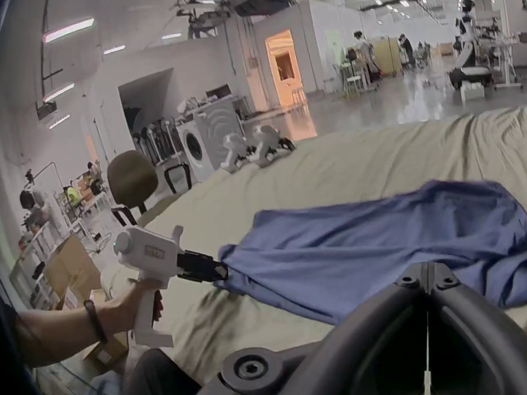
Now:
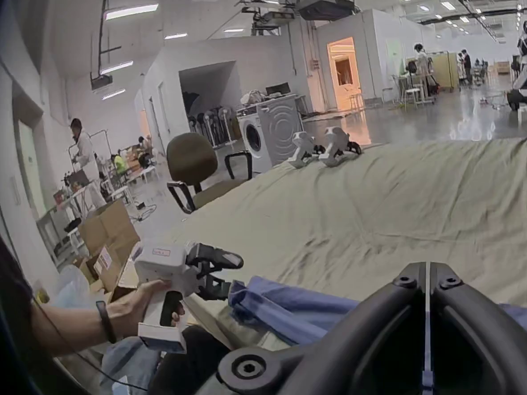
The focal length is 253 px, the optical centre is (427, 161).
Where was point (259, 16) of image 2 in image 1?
[194, 18]
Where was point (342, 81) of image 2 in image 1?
[284, 76]
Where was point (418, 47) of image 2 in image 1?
[358, 35]
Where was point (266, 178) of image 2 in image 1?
[202, 188]
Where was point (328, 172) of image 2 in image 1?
[260, 173]
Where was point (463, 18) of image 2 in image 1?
[403, 2]
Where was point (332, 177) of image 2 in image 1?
[263, 178]
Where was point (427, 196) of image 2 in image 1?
[356, 187]
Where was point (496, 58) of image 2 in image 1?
[439, 40]
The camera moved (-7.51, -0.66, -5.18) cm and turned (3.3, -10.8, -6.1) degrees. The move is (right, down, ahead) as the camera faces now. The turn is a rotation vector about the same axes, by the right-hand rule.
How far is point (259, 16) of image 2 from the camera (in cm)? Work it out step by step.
Same point in image 1: (194, 18)
Lens distortion: too large to triangulate
Depth ≈ 558.2 cm
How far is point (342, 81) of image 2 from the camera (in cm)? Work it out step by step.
Same point in image 1: (284, 76)
Lens distortion: too large to triangulate
Depth ≈ 757.4 cm
